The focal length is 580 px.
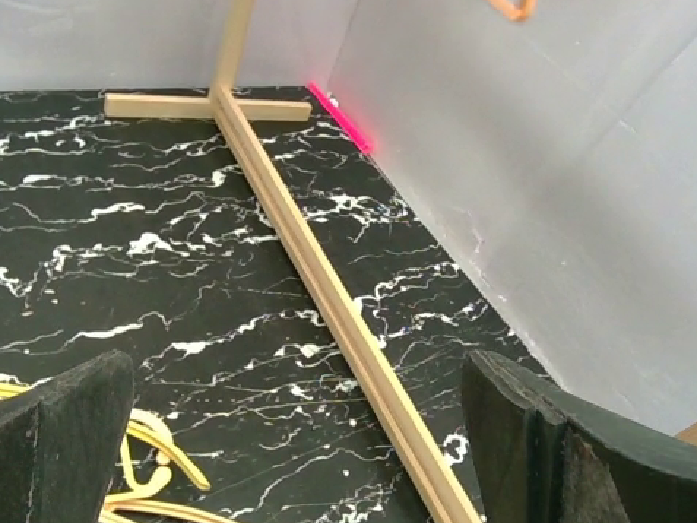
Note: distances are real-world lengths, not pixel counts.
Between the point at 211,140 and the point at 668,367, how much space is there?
21.90 inches

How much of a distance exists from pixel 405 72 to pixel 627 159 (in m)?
0.320

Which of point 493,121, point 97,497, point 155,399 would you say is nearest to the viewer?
point 97,497

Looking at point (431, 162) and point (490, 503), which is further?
point (431, 162)

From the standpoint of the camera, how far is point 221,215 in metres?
0.619

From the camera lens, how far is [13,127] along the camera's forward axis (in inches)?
23.52

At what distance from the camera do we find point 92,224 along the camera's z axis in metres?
0.545

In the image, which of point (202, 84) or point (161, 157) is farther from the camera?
point (202, 84)

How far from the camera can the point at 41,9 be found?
24.46 inches

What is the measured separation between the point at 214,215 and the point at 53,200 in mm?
157

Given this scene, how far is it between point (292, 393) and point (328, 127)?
1.467 ft

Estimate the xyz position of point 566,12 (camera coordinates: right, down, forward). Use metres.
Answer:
(0.219, -0.250, 0.598)

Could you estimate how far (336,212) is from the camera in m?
0.696

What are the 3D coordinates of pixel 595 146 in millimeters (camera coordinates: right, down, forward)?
(247, -114, 589)

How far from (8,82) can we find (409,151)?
1.598ft

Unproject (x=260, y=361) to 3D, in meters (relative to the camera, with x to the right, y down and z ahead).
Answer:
(-0.078, 0.089, 0.507)

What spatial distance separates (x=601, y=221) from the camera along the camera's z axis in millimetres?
591

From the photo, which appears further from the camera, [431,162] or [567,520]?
[431,162]

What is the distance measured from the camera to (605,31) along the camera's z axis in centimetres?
57.0

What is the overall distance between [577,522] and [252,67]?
2.666 ft

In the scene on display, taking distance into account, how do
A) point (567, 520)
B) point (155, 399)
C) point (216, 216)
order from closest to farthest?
1. point (567, 520)
2. point (155, 399)
3. point (216, 216)

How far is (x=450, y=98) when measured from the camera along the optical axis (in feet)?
2.360

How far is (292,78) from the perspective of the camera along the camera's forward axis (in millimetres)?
866
